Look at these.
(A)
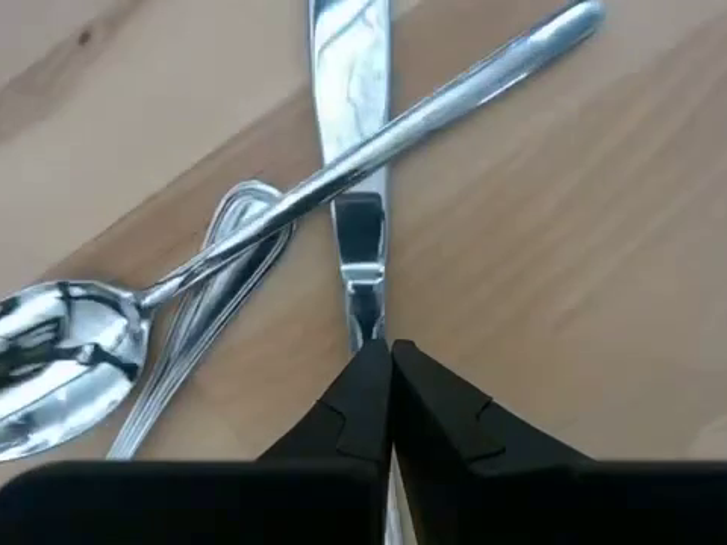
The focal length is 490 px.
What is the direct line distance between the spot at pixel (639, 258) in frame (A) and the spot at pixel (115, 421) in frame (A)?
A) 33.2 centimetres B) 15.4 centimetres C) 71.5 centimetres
B
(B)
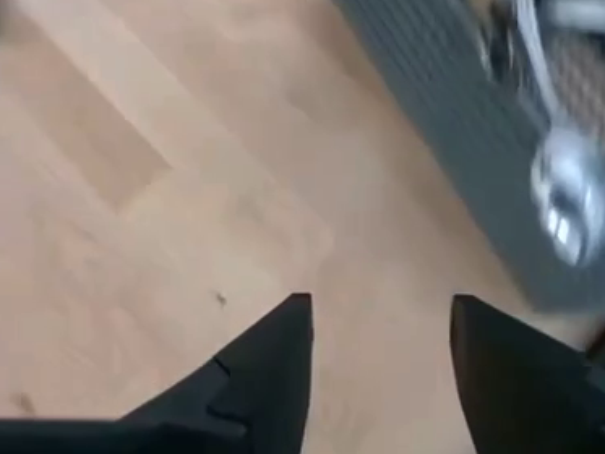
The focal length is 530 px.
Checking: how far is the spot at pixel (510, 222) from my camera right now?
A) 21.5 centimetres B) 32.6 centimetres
B
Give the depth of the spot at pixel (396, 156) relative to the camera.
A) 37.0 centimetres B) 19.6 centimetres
A
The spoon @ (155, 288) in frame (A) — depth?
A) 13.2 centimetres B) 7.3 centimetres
A
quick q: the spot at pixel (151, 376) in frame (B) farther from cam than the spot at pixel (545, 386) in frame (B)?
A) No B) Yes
B
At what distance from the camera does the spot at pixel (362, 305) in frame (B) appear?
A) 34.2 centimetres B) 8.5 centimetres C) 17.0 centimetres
A
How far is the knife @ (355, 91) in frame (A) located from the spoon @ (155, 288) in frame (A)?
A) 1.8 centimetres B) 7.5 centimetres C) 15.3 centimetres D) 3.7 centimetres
B
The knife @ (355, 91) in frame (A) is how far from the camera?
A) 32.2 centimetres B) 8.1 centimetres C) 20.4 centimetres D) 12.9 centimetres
D
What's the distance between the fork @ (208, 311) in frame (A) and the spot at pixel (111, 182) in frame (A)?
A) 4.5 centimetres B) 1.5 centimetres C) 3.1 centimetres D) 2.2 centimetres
A
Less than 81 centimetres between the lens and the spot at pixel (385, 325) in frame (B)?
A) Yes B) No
A
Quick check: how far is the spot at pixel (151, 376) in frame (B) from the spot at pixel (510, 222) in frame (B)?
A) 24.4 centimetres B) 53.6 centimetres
A
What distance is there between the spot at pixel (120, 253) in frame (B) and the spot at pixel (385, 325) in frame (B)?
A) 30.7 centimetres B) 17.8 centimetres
B
